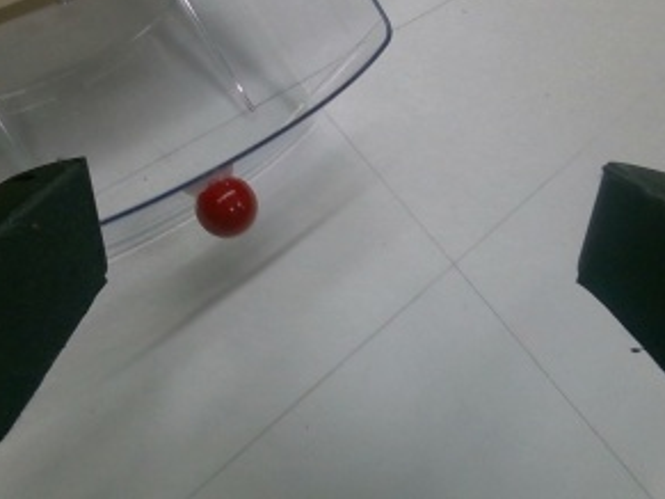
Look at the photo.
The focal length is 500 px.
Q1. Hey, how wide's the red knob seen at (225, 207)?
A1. 1.6 centimeters

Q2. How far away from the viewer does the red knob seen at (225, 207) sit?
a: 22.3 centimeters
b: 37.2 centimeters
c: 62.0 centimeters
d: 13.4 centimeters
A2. d

